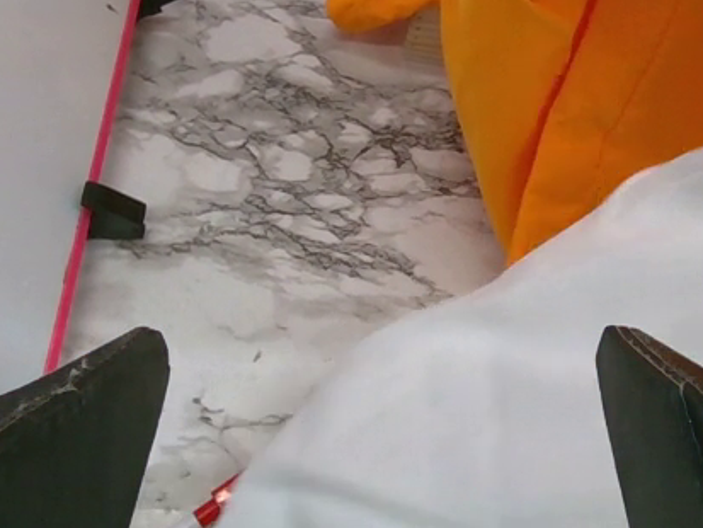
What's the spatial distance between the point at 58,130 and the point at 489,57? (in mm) 212 mm
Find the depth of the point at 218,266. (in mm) 397 mm
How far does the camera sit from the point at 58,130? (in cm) 36.7 cm
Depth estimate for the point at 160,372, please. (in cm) 14.9 cm
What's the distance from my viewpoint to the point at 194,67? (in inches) 17.9 in
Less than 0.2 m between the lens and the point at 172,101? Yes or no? no
